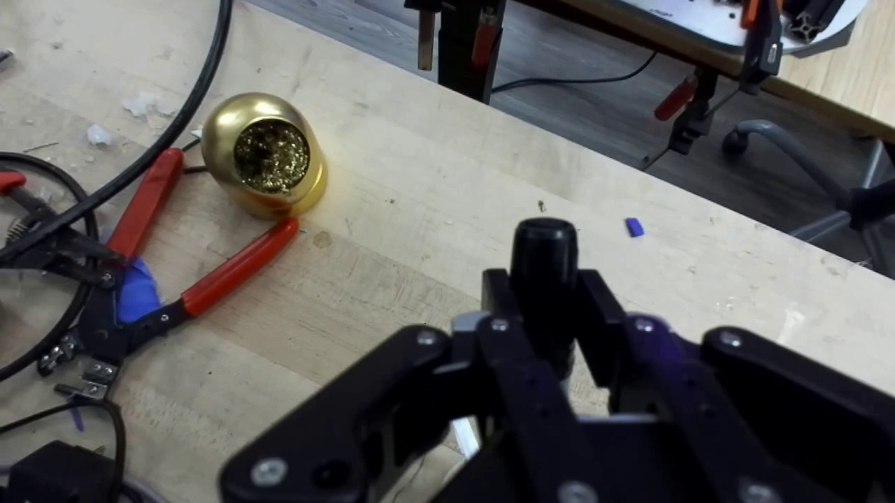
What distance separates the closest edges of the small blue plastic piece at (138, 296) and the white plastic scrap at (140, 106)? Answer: 107 mm.
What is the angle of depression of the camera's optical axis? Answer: 75 deg.
